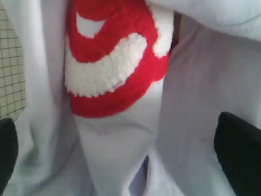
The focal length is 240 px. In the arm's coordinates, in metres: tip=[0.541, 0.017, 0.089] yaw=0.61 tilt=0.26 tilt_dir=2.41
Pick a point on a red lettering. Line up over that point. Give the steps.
Red lettering: pixel (113, 103)
Spot straight below the gripper: (115, 132)
Gap right in the picture ≈ -0.001 m
Gap up in the picture ≈ 0.016 m
Picture right, in the arm's axes = (cos(yaw), sin(yaw)) = (cos(0.61), sin(0.61)) = (0.820, 0.573)
Picture up, in the arm's axes = (-sin(yaw), cos(yaw)) = (-0.573, 0.820)
Move = gap right · picture right + gap up · picture up = -0.001 · (0.820, 0.573) + 0.016 · (-0.573, 0.820) = (-0.010, 0.013) m
New position = tip + move = (0.541, 0.017) + (-0.010, 0.013) = (0.531, 0.030) m
Distance to move = √((-0.010)² + 0.013²) = 0.016 m
Lined up before the move (within 0.02 m)? 0.016 < 0.02, so yes
